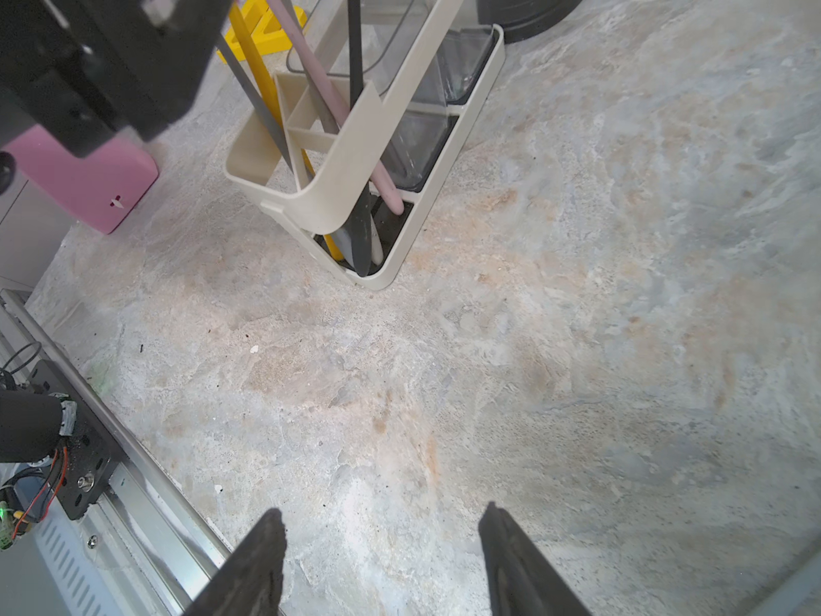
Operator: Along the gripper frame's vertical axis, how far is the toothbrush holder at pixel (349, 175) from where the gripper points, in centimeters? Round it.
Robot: 7 centimeters up.
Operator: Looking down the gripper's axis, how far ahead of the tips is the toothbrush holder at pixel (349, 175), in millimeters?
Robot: 146 millimeters.
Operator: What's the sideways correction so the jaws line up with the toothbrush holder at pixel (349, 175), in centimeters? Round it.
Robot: 2 centimeters left.
